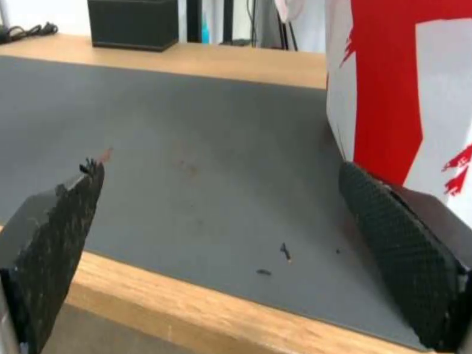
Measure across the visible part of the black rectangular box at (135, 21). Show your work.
Actual size ≈ 22.6 cm
Endpoints: (90, 21), (178, 21)
Size in pixels = 178 - 90 = 88 px
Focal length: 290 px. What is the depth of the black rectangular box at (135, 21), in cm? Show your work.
Distance = focal length × actual size / size in pixels = 290 × 22.6 / 88 = 74.5 cm
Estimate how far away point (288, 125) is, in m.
0.411
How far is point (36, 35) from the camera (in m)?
0.872
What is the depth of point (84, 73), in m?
0.589
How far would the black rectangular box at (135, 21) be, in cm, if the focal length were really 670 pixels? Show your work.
Distance = focal length × actual size / size in pixels = 670 × 22.6 / 88 = 172.1 cm
